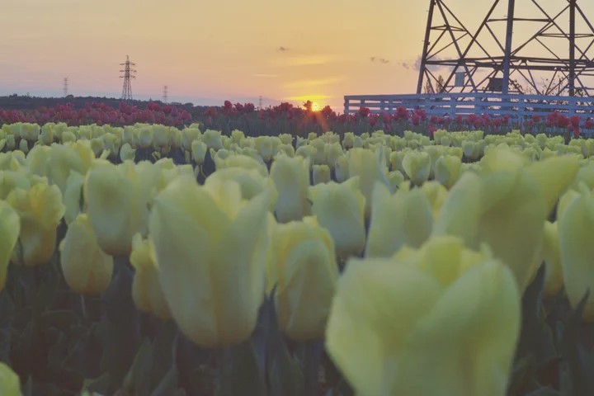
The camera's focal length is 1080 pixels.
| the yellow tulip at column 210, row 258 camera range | 42.7cm |
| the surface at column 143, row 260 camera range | 52.2cm |
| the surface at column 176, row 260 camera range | 42.6cm |
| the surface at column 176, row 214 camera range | 41.2cm |
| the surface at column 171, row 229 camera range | 41.7cm |
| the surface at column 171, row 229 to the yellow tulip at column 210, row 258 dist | 2.1cm |
